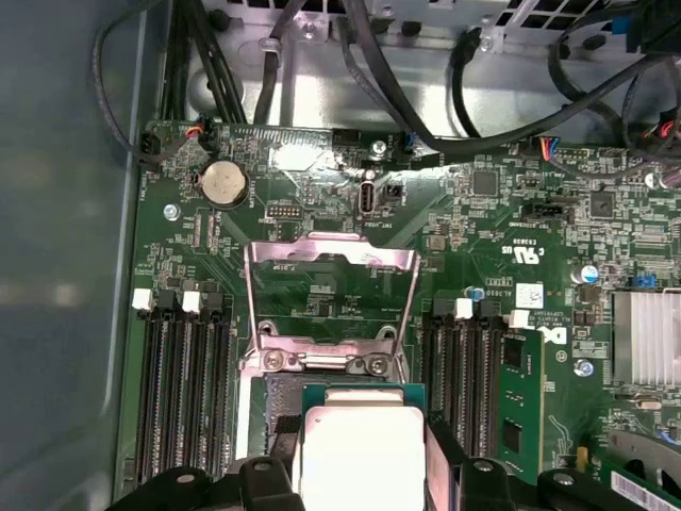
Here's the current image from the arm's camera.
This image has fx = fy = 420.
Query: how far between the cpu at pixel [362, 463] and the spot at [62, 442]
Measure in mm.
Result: Around 107 millimetres.
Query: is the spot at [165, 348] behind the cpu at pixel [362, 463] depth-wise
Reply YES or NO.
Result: YES.
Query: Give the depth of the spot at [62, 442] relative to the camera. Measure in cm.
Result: Around 14.9 centimetres.
